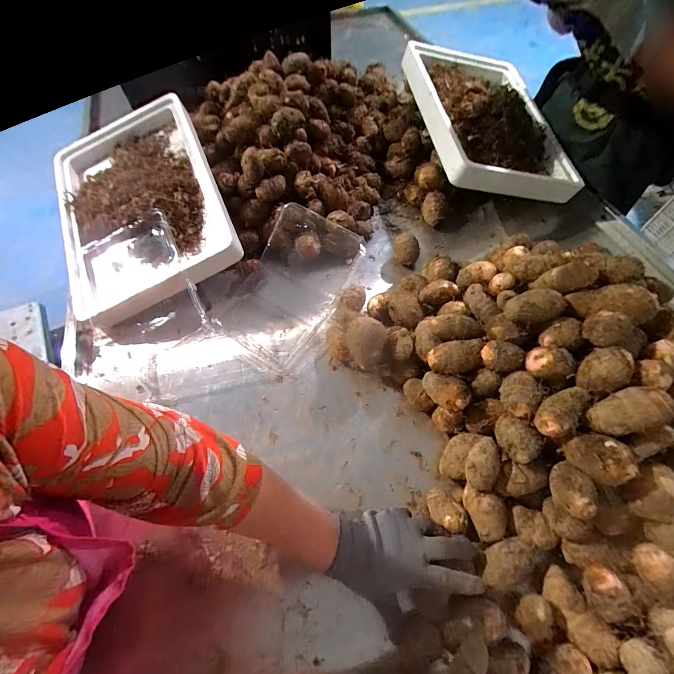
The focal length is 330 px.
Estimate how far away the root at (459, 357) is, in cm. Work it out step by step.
Edge pixels: (427, 359), (481, 356)
True size ≈ 7.6 cm
Apparent size = sqrt((481 - 427)^2 + (359 - 356)^2) = 54 px
Depth = focal length * true size / apparent size = 330 * 7.6 / 54 = 46.4 cm
